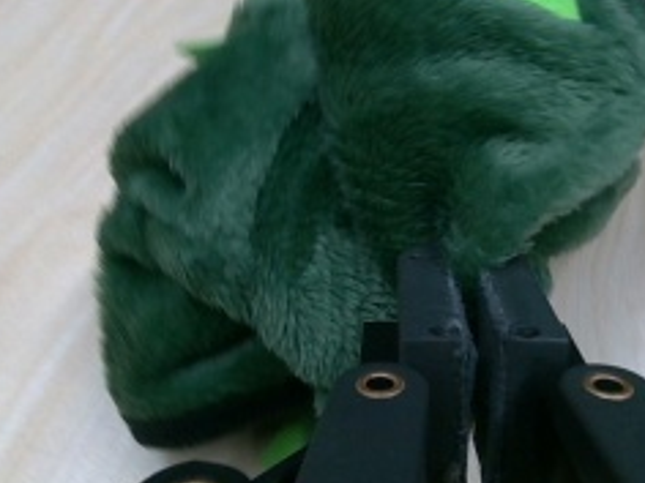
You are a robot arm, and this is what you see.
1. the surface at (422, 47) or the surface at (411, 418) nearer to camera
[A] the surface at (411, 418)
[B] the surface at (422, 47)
A
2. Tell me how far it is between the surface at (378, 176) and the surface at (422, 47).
2.3 cm
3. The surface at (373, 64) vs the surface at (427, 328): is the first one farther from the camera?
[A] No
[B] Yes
B
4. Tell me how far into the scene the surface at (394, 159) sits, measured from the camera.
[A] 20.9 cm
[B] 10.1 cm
B
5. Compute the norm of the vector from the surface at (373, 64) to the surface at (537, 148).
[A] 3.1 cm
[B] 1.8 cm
A
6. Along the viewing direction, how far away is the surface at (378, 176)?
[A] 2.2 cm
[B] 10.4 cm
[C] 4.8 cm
B
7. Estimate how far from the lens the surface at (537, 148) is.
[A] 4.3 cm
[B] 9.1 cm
B
